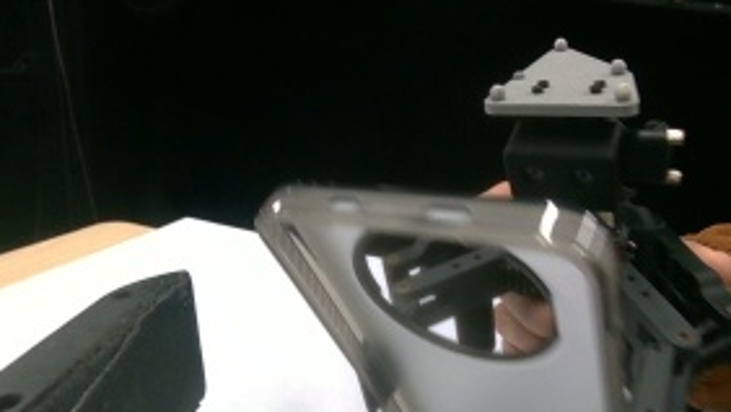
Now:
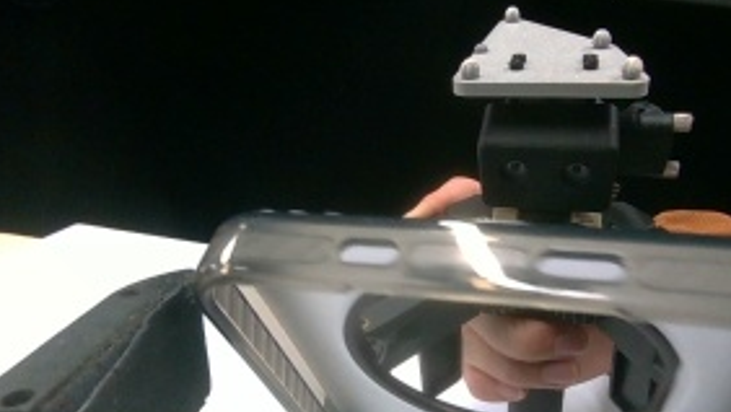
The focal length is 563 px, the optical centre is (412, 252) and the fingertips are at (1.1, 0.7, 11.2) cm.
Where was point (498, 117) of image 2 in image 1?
[524, 131]
